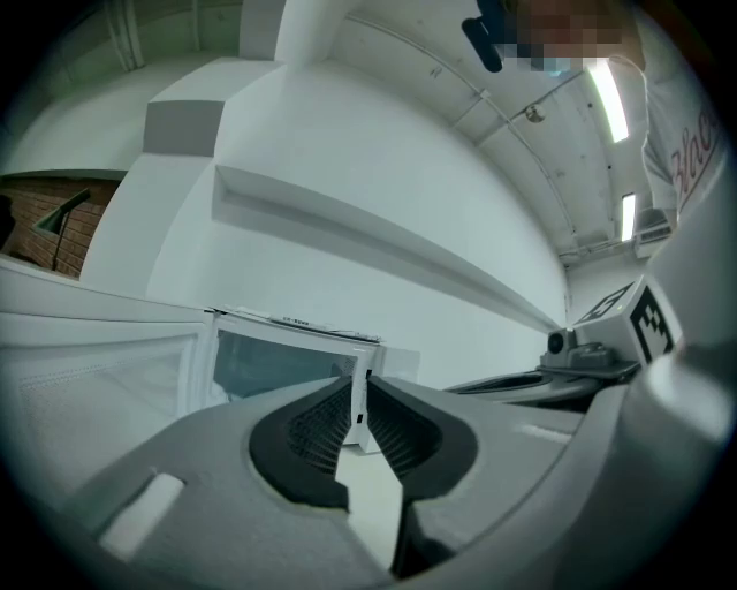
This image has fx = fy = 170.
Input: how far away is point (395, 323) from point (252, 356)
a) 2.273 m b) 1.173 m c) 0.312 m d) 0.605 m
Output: d
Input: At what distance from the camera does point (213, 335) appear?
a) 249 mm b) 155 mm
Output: a
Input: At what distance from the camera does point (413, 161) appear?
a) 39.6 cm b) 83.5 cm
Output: b
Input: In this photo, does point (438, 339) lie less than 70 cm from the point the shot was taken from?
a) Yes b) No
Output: b
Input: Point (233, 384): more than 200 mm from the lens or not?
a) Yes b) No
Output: a
